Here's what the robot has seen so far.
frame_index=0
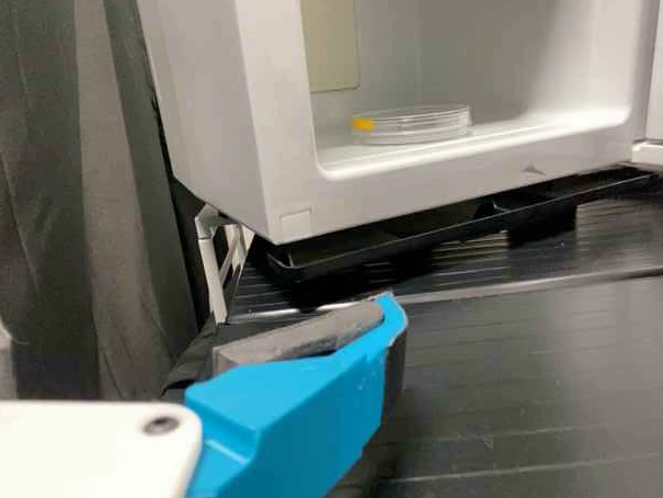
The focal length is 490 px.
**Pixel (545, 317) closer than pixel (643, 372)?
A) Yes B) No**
B

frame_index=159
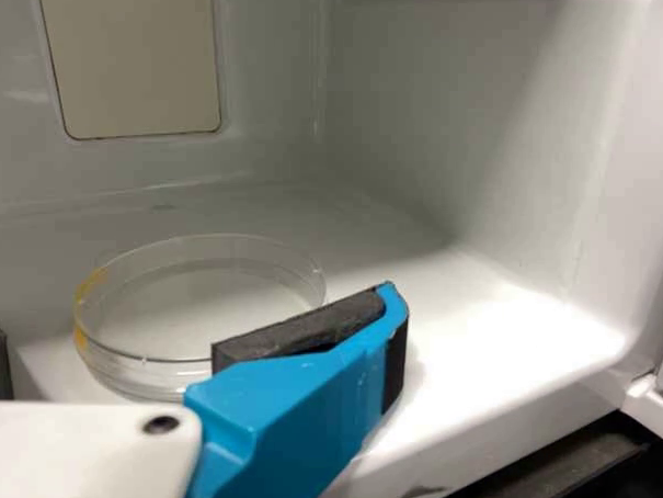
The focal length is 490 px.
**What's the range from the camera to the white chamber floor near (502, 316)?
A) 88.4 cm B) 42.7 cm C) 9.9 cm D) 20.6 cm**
D

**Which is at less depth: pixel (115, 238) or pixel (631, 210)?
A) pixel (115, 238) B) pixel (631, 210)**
B

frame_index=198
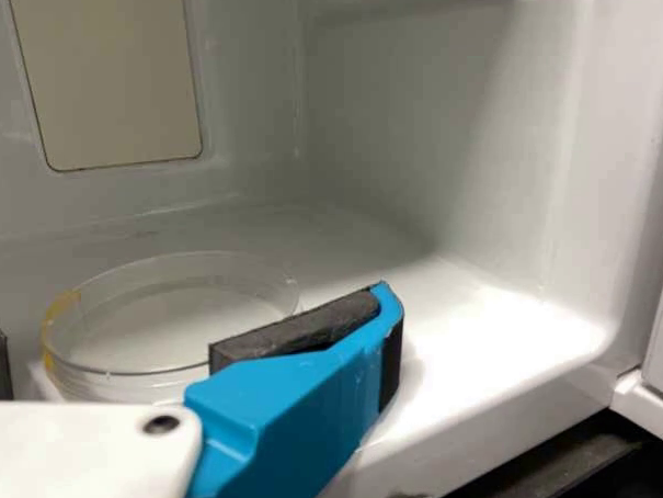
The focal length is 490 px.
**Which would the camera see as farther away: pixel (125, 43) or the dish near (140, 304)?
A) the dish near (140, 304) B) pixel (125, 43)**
B

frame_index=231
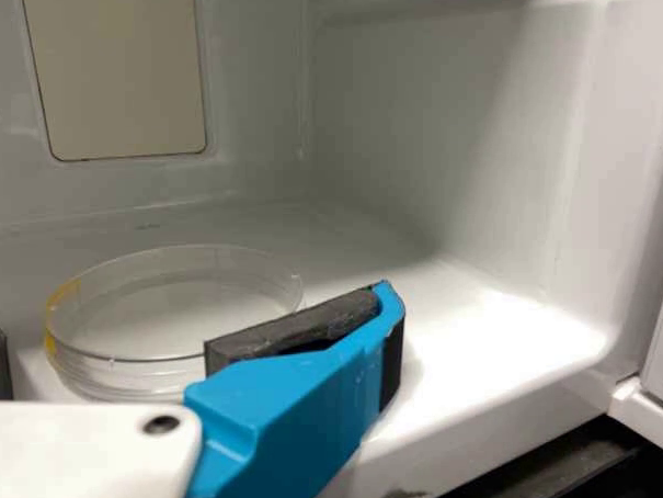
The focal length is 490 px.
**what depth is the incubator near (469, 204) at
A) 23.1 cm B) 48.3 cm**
A

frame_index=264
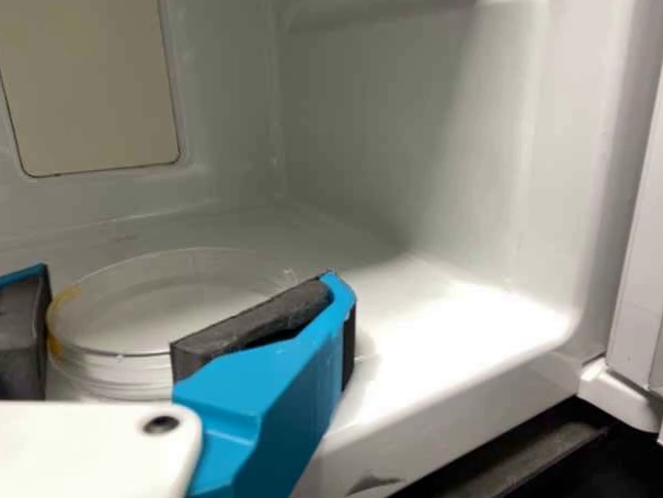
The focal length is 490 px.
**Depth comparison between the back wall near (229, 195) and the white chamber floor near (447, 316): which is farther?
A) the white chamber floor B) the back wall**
B

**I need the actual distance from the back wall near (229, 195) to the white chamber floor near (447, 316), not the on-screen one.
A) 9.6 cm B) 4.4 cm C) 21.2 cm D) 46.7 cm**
C

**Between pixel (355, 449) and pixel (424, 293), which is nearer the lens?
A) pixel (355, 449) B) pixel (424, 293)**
A

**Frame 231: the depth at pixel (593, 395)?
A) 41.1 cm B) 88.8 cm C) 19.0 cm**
C

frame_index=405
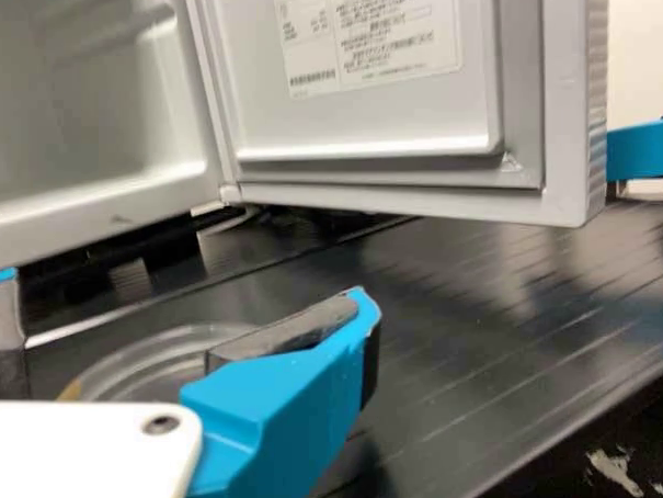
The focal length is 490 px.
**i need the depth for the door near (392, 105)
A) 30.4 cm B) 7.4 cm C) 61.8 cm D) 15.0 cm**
A

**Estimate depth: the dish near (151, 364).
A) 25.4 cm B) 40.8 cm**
A

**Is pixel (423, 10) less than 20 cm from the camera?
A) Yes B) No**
B

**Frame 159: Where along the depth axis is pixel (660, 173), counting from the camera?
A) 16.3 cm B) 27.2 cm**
A

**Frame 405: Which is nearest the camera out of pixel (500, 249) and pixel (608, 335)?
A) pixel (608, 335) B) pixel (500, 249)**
A

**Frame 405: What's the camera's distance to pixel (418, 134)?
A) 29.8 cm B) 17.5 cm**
A

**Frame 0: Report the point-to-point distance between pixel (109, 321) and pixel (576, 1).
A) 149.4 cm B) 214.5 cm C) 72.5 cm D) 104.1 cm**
C

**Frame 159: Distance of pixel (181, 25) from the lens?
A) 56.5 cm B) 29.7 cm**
B

